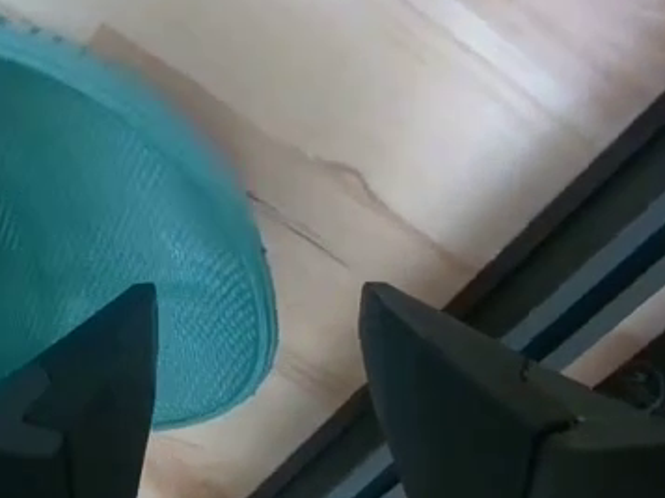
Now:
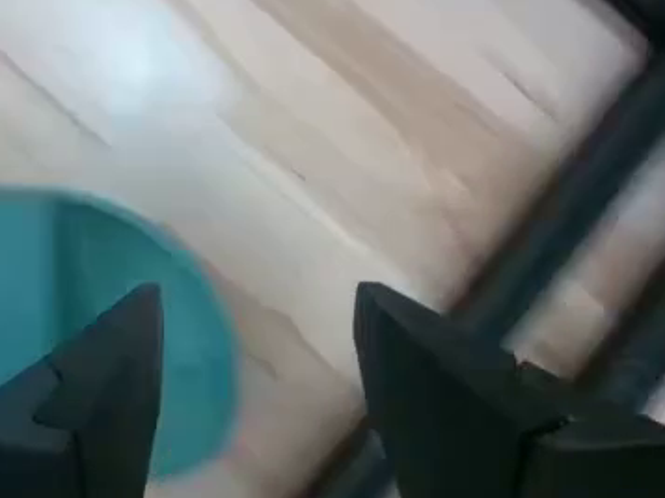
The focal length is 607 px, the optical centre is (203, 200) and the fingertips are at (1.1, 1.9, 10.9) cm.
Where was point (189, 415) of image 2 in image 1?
[196, 349]
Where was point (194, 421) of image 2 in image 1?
[205, 359]
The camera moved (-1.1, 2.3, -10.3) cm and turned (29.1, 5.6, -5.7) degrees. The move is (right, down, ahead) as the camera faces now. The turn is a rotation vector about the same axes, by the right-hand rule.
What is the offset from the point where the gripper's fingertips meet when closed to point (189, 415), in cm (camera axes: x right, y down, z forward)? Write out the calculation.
Match in image 1: (196, 349)
Lens distortion: small
Corrected for the turn = (196, 349) rotated by (-29.1, -5.6, 5.7) degrees = (84, 761)
Parallax in y = 761 - 415 = 346 px
Pixels from centre = 761 - 200 = 561 px
Depth = (focal length × move down - pixels from centre × move ahead) / parallax = (607 × 2.3 - 561 × (-10.3)) / 346 = (1396.1 - (-5778.3)) / 346 = 7174.4 / 346 = 20.7 cm
Right of the camera = (x - centre x) × depth / focal length = (189 - 203) × 20.7 / 607 = -0.5 cm
Down from the camera = (y - centre y) × depth / focal length = (415 - 200) × 20.7 / 607 = 7.3 cm
Offset = (right, down, depth) - fingertips = (-0.5, 7.3, 20.7) - (1.1, 1.9, 10.9) = (-1.6, 5.4, 9.8) cm
Is that point where the fingertips would close? no
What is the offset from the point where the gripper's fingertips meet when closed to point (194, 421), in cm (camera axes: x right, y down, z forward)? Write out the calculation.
Match in image 1: (205, 359)
Lens distortion: small
Corrected for the turn = (205, 359) rotated by (-29.1, -5.6, 5.7) degrees = (94, 780)
Parallax in y = 780 - 421 = 359 px
Pixels from centre = 780 - 200 = 580 px
Depth = (focal length × move down - pixels from centre × move ahead) / parallax = (607 × 2.3 - 580 × (-10.3)) / 359 = (1396.1 - (-5974)) / 359 = 7370.1 / 359 = 20.5 cm
Right of the camera = (x - centre x) × depth / focal length = (194 - 203) × 20.5 / 607 = -0.3 cm
Down from the camera = (y - centre y) × depth / focal length = (421 - 200) × 20.5 / 607 = 7.5 cm
Offset = (right, down, depth) - fingertips = (-0.3, 7.5, 20.5) - (1.1, 1.9, 10.9) = (-1.4, 5.6, 9.6) cm
Is that point where the fingertips would close? no
